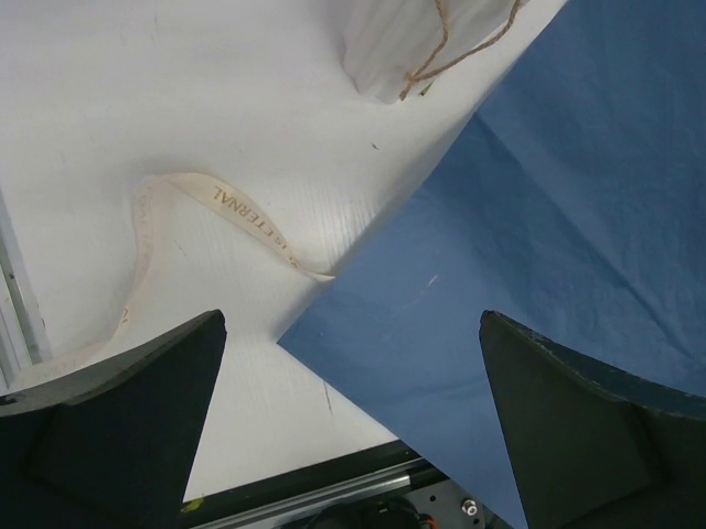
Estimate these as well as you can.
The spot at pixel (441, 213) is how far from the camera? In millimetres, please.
Estimated at 379 millimetres.
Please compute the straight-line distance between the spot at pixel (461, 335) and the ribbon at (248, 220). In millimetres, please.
219 millimetres
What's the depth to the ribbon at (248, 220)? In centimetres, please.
35.3 centimetres, roughly.
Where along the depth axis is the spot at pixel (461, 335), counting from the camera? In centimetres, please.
The spot at pixel (461, 335) sits about 40.6 centimetres away.
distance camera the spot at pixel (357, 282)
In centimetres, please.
Close to 37.1 centimetres.
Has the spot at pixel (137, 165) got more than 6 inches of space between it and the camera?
Yep.
